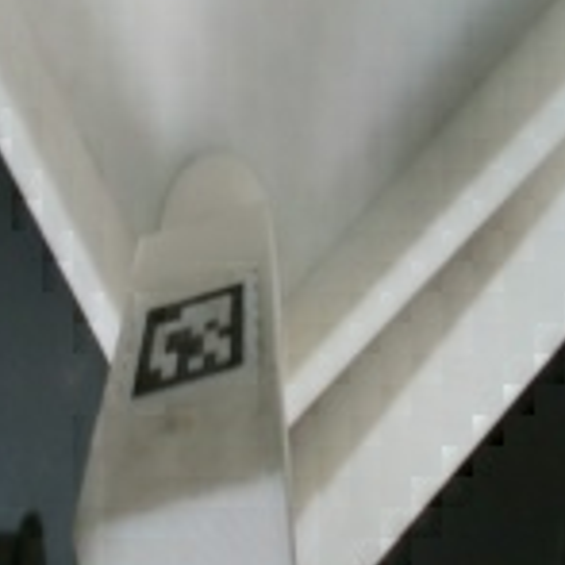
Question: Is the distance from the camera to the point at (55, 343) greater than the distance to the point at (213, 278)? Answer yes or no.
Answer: yes

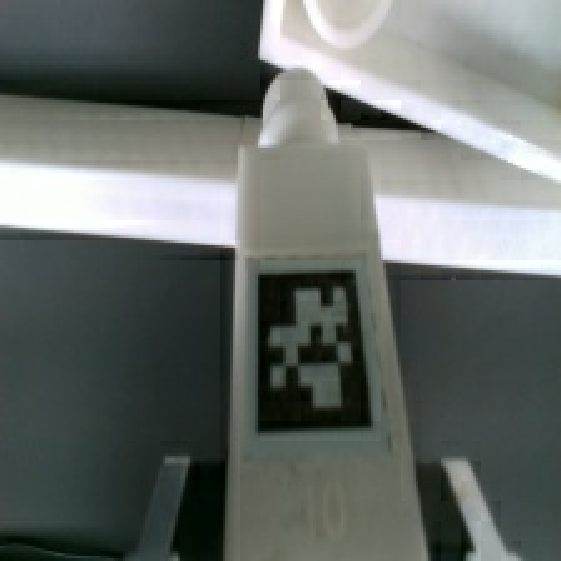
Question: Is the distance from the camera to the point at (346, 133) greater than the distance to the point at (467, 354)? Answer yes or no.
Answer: no

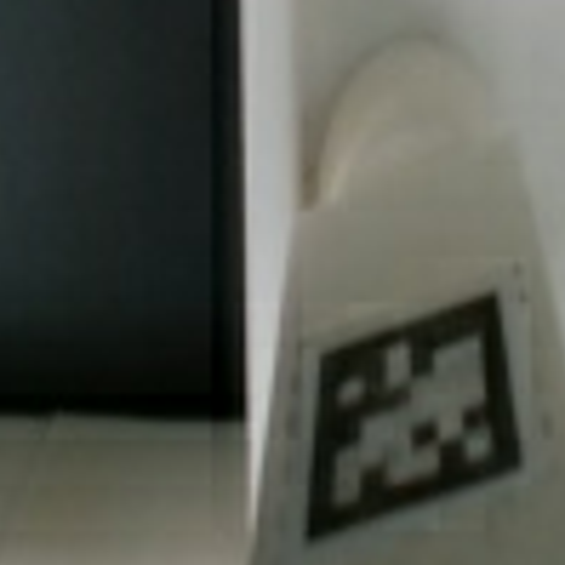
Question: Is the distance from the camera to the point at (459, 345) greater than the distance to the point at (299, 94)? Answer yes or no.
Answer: no

